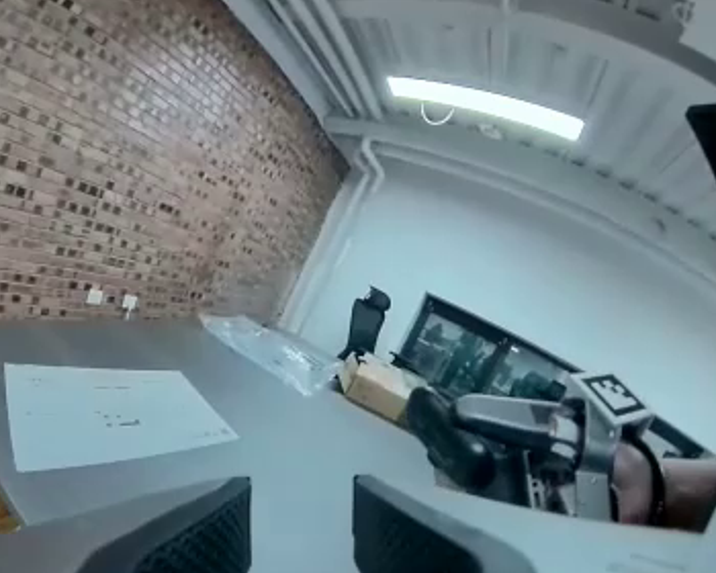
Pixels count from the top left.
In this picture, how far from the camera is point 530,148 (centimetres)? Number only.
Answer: 270.1
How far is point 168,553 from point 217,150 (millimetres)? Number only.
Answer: 2377
